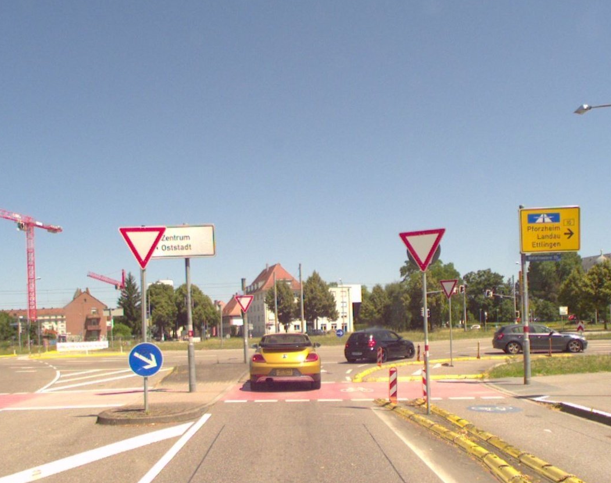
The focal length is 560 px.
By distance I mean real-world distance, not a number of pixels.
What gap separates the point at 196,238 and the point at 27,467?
8.43m

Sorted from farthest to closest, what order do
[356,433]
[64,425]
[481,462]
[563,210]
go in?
[563,210] > [64,425] > [356,433] > [481,462]

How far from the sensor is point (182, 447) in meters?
7.00

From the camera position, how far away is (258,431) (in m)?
8.07

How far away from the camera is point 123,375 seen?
73.0ft

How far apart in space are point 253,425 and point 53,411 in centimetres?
553

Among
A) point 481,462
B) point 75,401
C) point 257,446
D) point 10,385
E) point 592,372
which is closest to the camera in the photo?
point 481,462

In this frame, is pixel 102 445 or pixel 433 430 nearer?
pixel 102 445

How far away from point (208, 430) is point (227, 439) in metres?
0.75

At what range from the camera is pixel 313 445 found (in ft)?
23.4

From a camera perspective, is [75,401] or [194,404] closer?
[194,404]

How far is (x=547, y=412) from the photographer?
9.65 metres

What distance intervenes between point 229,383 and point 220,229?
462 cm

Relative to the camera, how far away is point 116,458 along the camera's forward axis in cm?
634

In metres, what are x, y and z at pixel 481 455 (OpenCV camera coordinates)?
(2.05, 2.47, 6.35)

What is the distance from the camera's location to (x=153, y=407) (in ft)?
33.2

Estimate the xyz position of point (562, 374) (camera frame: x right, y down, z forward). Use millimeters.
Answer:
(7494, 3867, 16275)

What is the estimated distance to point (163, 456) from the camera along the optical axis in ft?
20.9

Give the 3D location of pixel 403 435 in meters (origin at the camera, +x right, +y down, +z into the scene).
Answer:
(1.38, 2.71, 7.70)

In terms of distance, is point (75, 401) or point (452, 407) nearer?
point (452, 407)

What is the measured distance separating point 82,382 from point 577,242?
16.4 metres

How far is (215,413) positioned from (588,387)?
8.58 metres

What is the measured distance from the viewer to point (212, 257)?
1436 centimetres
